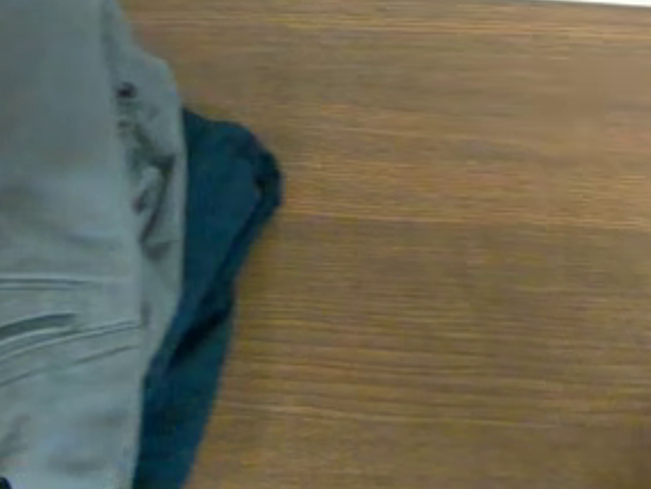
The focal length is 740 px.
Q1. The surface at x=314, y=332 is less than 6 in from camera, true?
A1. No

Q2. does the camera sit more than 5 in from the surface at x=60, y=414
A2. Yes

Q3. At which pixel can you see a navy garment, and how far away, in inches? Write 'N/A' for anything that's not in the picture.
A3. x=206, y=300, 13.7 in

